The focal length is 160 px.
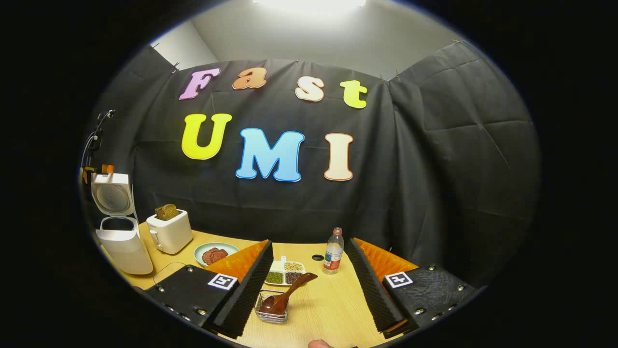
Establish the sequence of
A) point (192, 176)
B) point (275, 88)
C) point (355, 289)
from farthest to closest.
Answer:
point (275, 88), point (192, 176), point (355, 289)

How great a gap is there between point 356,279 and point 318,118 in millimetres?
934

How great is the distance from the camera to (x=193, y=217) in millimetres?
726

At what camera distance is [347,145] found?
0.88 meters

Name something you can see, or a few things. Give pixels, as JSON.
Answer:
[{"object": "white toaster", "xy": [169, 232]}, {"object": "small wire chopstick holder", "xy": [272, 313]}, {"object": "brown wooden spoon", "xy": [287, 295]}, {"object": "wooden table", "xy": [318, 309]}, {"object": "water bottle", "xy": [333, 251]}]

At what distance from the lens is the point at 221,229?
0.76 m

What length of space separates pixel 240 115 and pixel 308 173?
562 mm

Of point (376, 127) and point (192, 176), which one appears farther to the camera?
point (376, 127)

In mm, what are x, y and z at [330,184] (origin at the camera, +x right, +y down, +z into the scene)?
(110, 47, 858)

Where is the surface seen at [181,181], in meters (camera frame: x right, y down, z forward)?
(-0.779, 0.034, 0.705)

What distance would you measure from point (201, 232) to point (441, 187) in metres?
1.26

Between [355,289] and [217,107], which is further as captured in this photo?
[217,107]

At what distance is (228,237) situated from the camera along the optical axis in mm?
767

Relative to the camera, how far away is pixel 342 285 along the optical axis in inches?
16.18

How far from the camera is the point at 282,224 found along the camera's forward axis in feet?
2.69

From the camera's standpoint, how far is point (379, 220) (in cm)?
81.5

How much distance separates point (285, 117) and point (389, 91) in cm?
86.6

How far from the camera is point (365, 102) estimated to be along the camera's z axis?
3.025 ft
